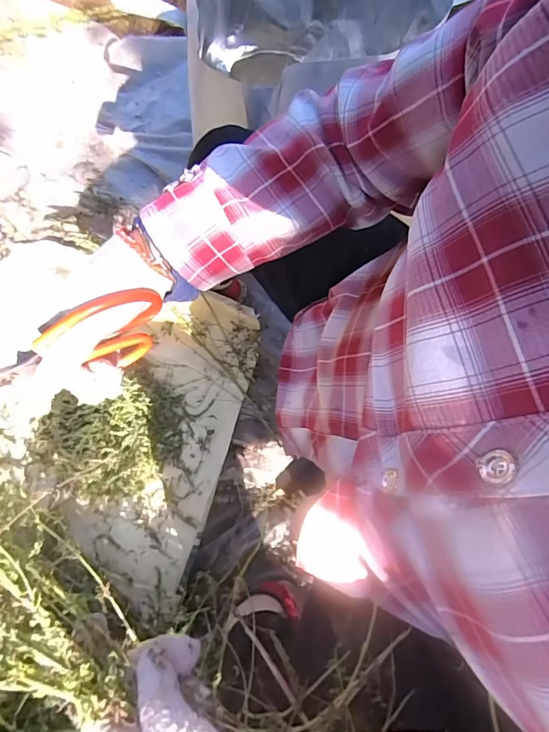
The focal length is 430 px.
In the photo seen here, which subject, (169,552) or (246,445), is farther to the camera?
(246,445)

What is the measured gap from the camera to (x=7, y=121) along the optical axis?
0.968 m

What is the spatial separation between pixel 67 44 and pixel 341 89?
118.5cm

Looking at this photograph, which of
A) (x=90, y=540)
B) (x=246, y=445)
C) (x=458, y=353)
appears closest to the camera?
(x=458, y=353)

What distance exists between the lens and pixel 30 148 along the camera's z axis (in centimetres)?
96.3

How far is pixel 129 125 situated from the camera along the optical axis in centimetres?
100.3

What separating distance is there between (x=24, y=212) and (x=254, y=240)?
0.832m

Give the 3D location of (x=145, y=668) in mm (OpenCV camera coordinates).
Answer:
(-84, 192, 301)

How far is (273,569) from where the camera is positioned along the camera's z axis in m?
0.708

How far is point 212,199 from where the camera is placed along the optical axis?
0.297 metres

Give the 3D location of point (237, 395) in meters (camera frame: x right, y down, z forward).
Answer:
(-0.066, 0.046, 0.749)

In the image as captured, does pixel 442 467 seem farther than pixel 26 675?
No

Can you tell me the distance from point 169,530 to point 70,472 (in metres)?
0.181

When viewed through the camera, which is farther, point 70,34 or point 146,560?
point 70,34

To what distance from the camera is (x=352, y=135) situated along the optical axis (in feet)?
0.920

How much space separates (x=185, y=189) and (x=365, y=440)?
21.9cm

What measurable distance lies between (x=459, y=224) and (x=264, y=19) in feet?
2.628

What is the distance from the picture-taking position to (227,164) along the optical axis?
30.3 cm

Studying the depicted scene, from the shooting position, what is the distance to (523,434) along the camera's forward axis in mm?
178

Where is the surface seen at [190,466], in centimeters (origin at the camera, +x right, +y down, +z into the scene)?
(-13.9, 15.8, 72.0)

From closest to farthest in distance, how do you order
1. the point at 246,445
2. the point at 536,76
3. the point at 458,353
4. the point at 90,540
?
1. the point at 536,76
2. the point at 458,353
3. the point at 90,540
4. the point at 246,445

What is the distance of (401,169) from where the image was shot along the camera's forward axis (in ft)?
0.918

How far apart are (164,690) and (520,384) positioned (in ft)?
0.904
